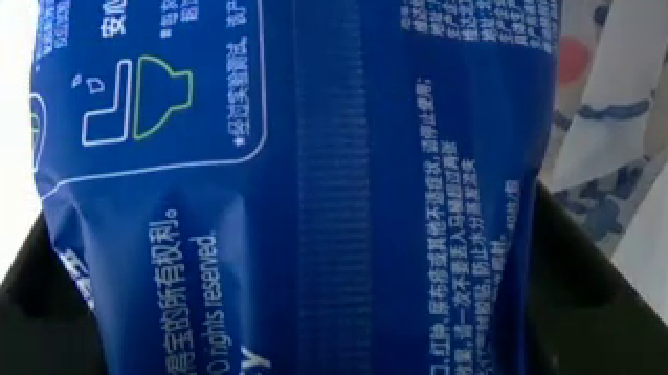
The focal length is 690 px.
Roughly how far is pixel <664, 103> from pixel <606, 210> in the actual scene?
(a) 2.2in (b) 1.1in
=> b
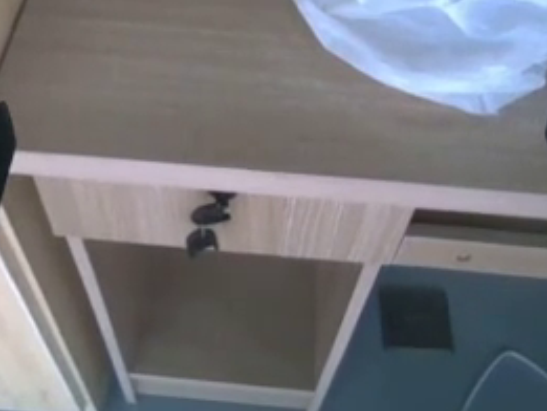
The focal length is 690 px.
Roughly how far is pixel <214, 206> from the small key at <208, 217> in the actual scene in inches?
=> 0.4in
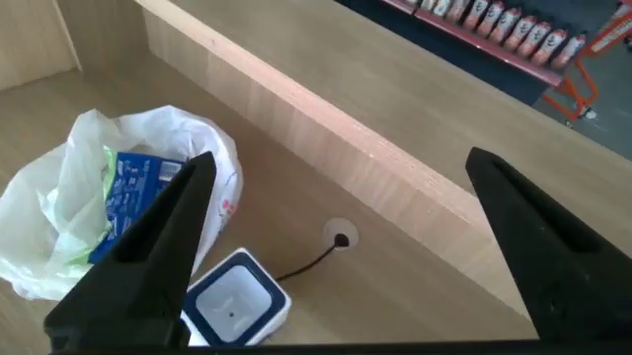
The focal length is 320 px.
Roughly how far is the blue pack at <133, 197> from the bag at <59, 217> in the actual scene?
(a) 5.3in (b) 3.2in (c) 8.8in
=> b
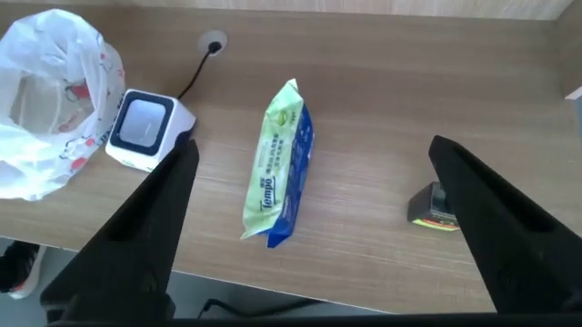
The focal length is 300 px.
Roughly how far is the tissue pack at <280, 168> from the bottle at <436, 207> in the actual scene?
(a) 11.5in (b) 19.0in (c) 7.0in
=> c
